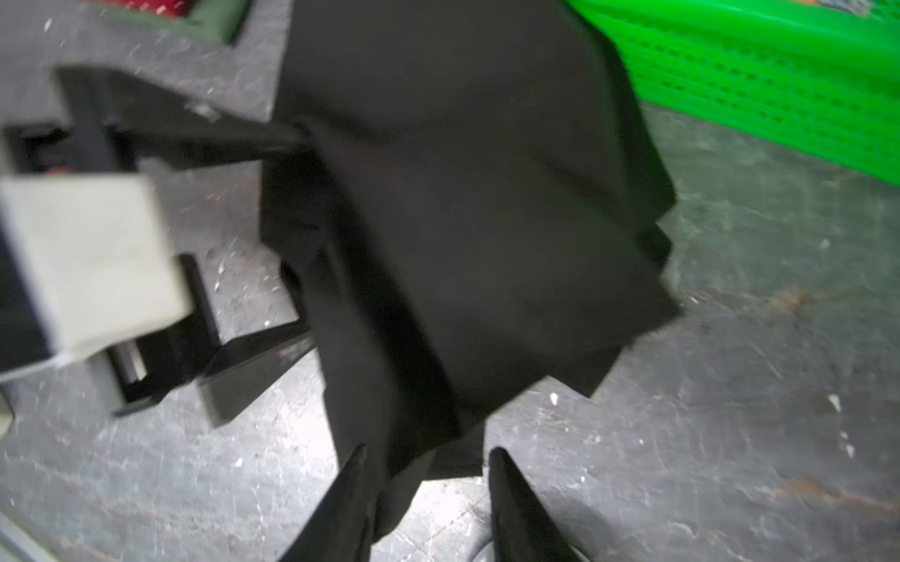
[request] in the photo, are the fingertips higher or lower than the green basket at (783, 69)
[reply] The fingertips are lower in the photo.
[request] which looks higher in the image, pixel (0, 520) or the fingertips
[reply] In the image, the fingertips appear higher than pixel (0, 520).
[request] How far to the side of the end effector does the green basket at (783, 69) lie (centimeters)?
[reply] It comes to 15.3 centimeters right.
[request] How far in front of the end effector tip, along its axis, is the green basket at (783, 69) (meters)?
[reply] I'd say 0.102 meters.
